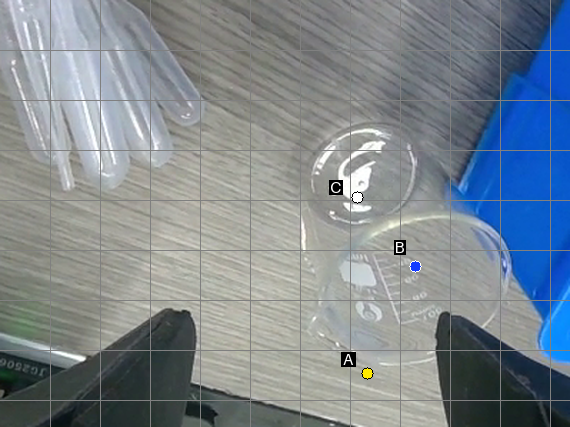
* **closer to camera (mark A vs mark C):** mark C
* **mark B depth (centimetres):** 23.7
